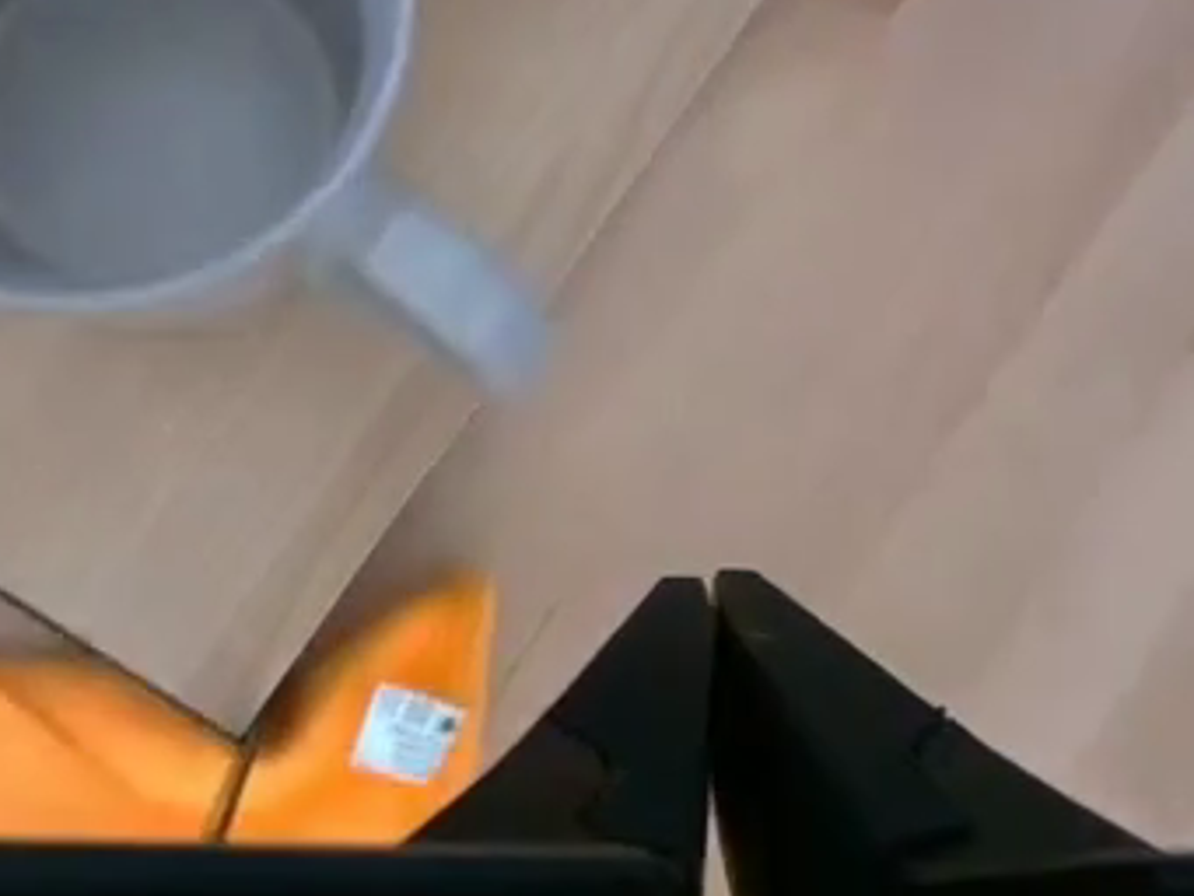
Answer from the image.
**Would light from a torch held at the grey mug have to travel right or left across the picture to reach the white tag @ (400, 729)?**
right

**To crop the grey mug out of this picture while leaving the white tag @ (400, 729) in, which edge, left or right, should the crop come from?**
left

